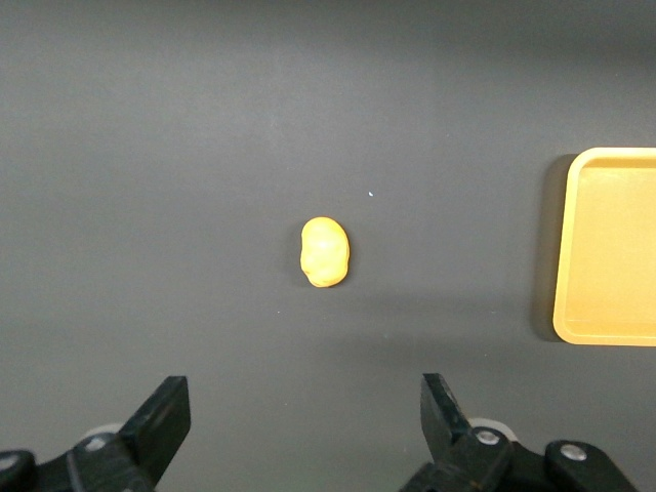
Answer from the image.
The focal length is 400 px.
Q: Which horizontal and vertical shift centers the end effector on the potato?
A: right: 2 millimeters, up: 29 millimeters
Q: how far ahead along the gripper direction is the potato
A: 350 millimeters
